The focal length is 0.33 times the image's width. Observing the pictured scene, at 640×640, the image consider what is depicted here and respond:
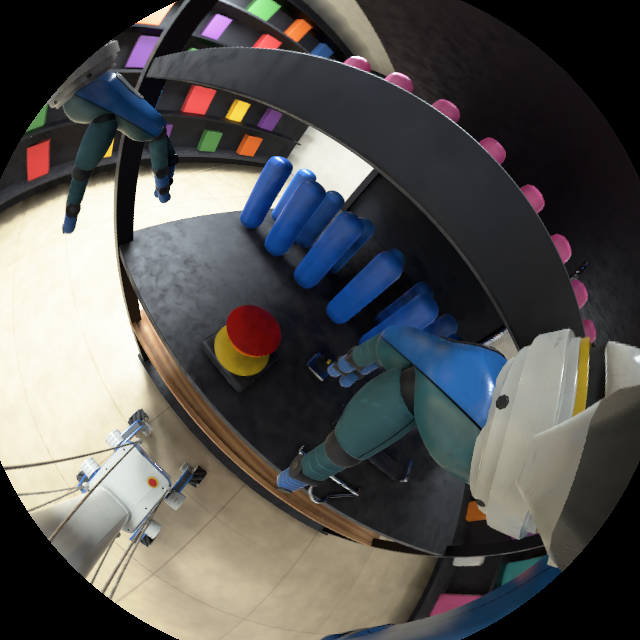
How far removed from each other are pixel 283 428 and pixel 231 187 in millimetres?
3174

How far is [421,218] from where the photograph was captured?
1218 millimetres

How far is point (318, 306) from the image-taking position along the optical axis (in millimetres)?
661

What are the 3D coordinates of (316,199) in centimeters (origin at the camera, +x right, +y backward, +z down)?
(-0.9, -50.6, -32.6)

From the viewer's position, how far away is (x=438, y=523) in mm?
407

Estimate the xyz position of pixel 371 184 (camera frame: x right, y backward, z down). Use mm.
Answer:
(371, -1270, -976)

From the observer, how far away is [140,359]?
0.85 metres

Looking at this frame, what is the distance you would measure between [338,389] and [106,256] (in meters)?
1.87

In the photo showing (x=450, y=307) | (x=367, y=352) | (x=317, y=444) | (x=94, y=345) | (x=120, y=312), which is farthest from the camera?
(x=450, y=307)

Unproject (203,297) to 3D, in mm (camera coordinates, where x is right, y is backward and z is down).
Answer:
(-273, -440, -53)

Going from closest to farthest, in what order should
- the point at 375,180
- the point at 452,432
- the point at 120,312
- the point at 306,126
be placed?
the point at 452,432, the point at 120,312, the point at 375,180, the point at 306,126

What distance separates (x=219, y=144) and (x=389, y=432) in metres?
3.90

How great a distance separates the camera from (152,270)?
1.258ft

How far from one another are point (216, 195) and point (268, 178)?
2.29 meters

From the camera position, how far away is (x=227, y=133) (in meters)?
2.14

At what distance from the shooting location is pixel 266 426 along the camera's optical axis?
0.37m

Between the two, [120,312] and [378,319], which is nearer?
[378,319]

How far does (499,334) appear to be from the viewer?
0.57 meters

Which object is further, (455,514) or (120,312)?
(120,312)

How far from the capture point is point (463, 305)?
4.309 feet

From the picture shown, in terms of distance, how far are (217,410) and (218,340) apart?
13.6cm

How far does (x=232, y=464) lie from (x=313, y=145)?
5.11 metres

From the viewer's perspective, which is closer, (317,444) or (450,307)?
(317,444)
